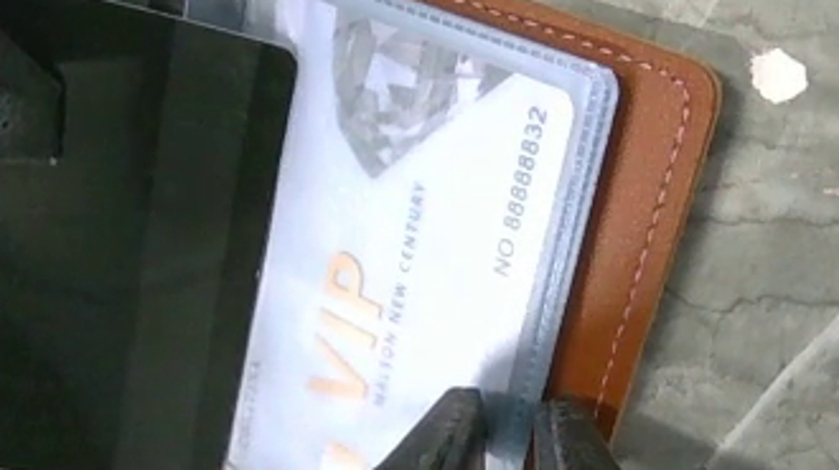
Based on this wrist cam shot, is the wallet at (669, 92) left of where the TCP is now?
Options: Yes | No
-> No
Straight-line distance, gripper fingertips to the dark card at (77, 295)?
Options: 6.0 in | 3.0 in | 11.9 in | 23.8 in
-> 3.0 in
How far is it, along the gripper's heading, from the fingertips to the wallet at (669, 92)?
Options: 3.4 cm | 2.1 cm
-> 2.1 cm
